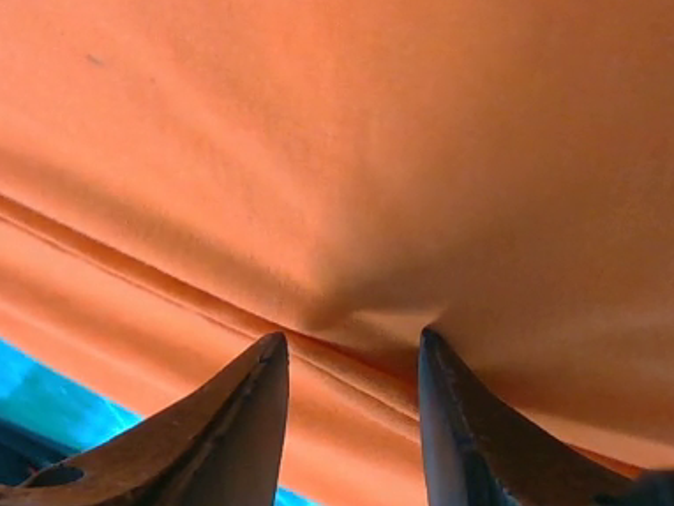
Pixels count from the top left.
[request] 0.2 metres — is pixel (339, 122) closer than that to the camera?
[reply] Yes.
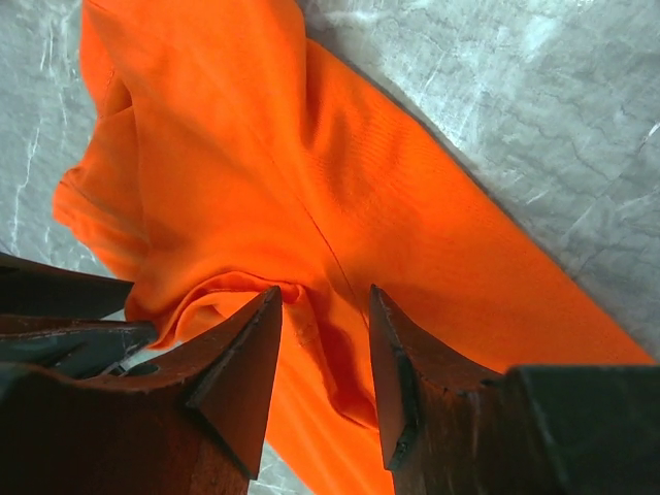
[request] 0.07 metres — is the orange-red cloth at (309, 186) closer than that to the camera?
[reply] No.
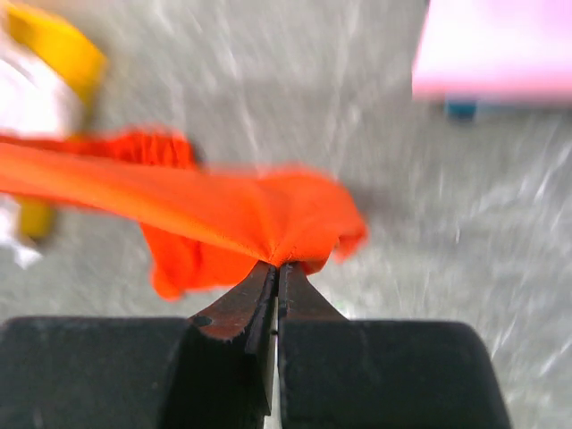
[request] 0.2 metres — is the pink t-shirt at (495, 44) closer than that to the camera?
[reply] No.
